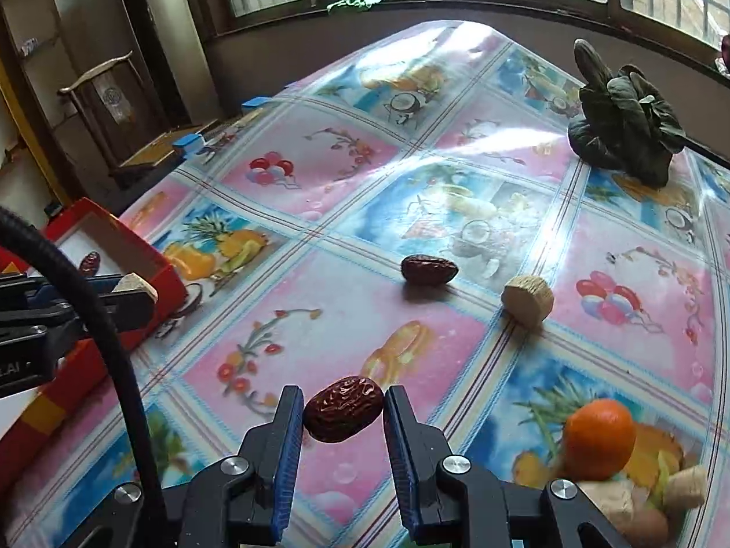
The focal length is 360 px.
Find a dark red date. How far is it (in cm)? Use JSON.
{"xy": [349, 404], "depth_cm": 11.2}
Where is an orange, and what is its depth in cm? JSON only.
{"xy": [599, 433], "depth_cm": 10.4}
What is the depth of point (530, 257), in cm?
20.2
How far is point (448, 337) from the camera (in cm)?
17.9
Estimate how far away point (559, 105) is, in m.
0.323
